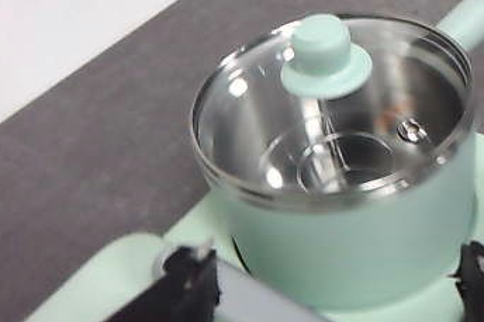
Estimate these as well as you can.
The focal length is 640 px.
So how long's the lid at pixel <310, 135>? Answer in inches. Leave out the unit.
5.9
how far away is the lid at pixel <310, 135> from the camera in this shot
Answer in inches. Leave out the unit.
15.5
